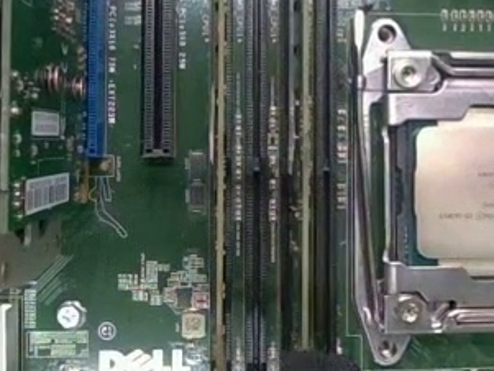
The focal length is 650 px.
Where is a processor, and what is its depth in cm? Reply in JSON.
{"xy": [486, 191], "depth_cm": 19.0}
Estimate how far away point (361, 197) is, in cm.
19.3
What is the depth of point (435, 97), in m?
0.192
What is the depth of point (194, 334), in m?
0.191
